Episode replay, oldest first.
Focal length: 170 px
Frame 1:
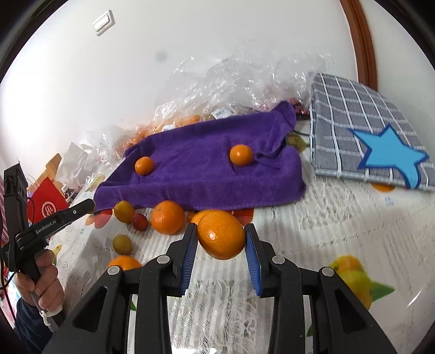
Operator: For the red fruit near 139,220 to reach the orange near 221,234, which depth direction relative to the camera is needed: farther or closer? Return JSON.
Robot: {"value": "closer"}
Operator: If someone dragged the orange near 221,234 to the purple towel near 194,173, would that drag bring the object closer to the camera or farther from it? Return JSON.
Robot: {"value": "farther"}
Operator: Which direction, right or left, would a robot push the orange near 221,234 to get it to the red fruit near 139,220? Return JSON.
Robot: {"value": "left"}
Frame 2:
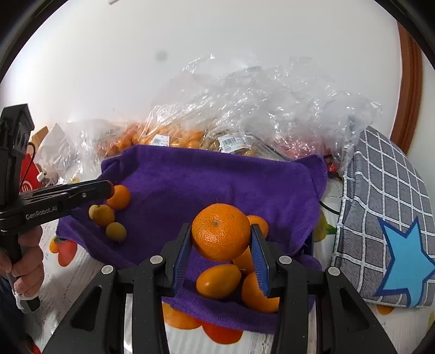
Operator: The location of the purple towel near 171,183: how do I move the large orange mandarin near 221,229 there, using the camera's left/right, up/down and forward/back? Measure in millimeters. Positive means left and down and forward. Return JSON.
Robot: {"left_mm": 80, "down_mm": -29, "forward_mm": 165}
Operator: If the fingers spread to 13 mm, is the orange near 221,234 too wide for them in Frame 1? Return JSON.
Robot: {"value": true}
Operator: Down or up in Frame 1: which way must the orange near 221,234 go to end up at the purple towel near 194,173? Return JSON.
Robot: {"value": "up"}
